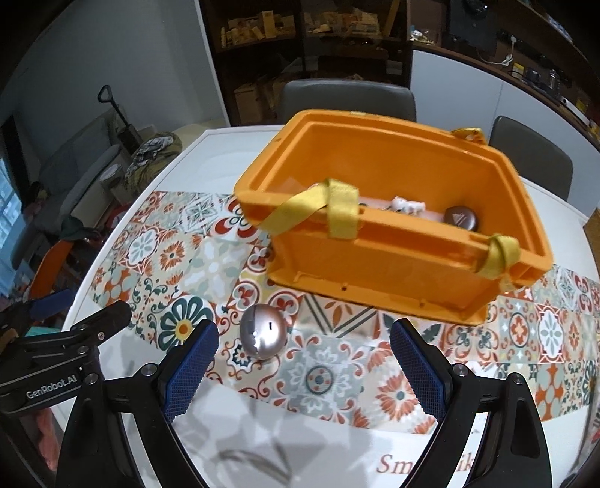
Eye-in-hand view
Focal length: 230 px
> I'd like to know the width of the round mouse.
about 5.2 cm
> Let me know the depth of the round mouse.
about 23.2 cm
